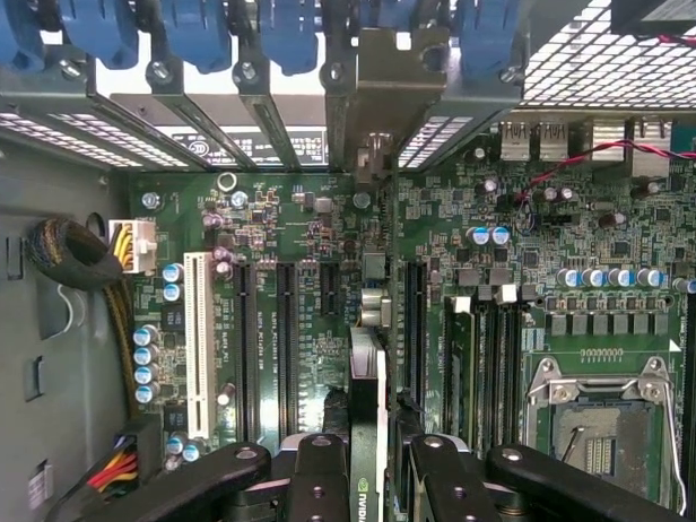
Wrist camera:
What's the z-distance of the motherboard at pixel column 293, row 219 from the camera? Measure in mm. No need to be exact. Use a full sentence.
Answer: The motherboard at pixel column 293, row 219 is at a depth of 214 mm.
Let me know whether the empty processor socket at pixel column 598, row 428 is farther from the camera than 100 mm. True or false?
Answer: true
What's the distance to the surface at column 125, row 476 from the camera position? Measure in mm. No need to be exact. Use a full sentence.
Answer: Along the camera's viewing axis, the surface at column 125, row 476 is 186 mm out.
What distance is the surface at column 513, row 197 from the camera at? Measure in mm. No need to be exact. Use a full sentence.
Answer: The distance between the lens and the surface at column 513, row 197 is 205 mm.
